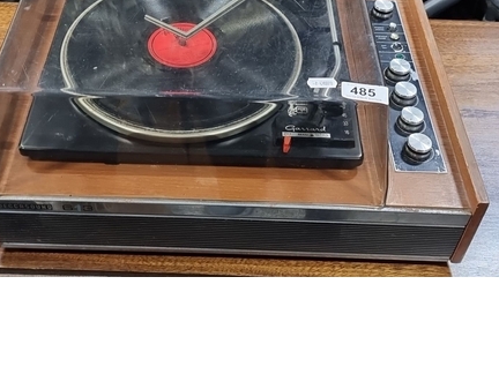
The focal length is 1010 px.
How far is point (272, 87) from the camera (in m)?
1.070
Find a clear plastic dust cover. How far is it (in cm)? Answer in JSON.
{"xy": [187, 52], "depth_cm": 111.9}
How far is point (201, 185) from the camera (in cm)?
105.9
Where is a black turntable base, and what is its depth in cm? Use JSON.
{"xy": [193, 79], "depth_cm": 108.0}
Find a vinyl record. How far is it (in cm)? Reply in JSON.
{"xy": [178, 67], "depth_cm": 109.9}
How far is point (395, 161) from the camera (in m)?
1.084
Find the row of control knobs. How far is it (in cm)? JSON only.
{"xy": [404, 95], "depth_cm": 113.5}
